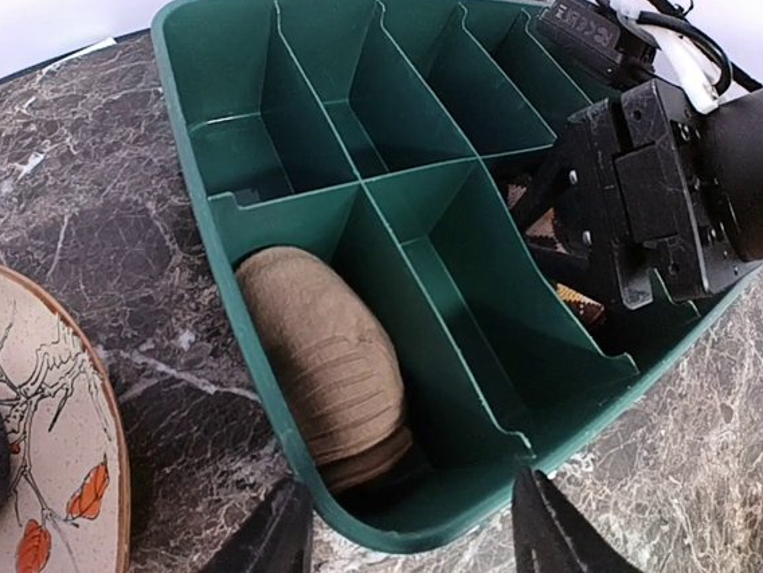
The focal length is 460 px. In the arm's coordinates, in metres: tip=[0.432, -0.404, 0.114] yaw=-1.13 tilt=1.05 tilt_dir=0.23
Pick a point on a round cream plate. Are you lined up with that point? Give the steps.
Round cream plate: at (66, 513)
Going straight down, the gripper lands at: (354, 506)
Error right in the image: about -0.106 m
Error up in the image: about -0.019 m
Image right, in the arm's axes = (cos(yaw), sin(yaw)) = (cos(-1.13), sin(-1.13)) = (0.427, -0.904)
Image up, in the arm's axes = (-sin(yaw), cos(yaw)) = (0.904, 0.427)
Move = error right * image right + error up * image up = -0.106 * (0.427, -0.904) + (-0.019) * (0.904, 0.427) = (-0.062, 0.088) m
Goal = tip + move = (0.432, -0.404) + (-0.062, 0.088) = (0.370, -0.316) m
Length of the move = sqrt((-0.062)^2 + 0.088^2) = 0.108 m
Lined up (within 0.02 m)? 0.108 >= 0.02, so no
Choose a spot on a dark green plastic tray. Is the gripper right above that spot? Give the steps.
Dark green plastic tray: at (362, 115)
Going straight down, the gripper lands at: (354, 506)
Error right in the image: about -0.001 m
Error up in the image: about 0.216 m
Image right, in the arm's axes = (cos(yaw), sin(yaw)) = (cos(-1.13), sin(-1.13)) = (0.427, -0.904)
Image up, in the arm's axes = (-sin(yaw), cos(yaw)) = (0.904, 0.427)
Move = error right * image right + error up * image up = -0.001 * (0.427, -0.904) + 0.216 * (0.904, 0.427) = (0.195, 0.093) m
Goal = tip + move = (0.432, -0.404) + (0.195, 0.093) = (0.627, -0.311) m
Length of the move = sqrt(0.195^2 + 0.093^2) = 0.216 m
Lined up (within 0.02 m)? 0.216 >= 0.02, so no
